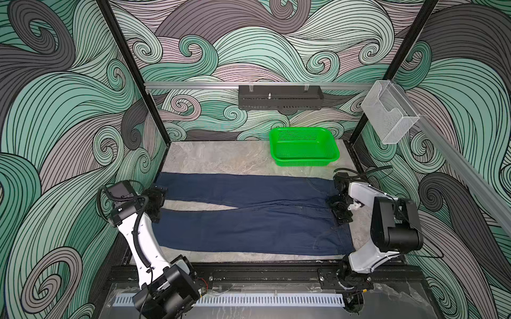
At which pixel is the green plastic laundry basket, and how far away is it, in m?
(289, 146), 1.220 m
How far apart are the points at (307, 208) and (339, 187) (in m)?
0.243
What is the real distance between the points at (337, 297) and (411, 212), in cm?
45.1
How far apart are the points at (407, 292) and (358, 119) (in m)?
0.853
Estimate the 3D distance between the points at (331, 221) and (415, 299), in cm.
36.6
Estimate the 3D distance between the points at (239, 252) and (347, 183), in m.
0.510
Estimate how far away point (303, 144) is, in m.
1.241
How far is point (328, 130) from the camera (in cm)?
122.1
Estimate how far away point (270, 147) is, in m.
1.104
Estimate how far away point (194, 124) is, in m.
1.191
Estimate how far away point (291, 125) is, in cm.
121.5
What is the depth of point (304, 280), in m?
0.760
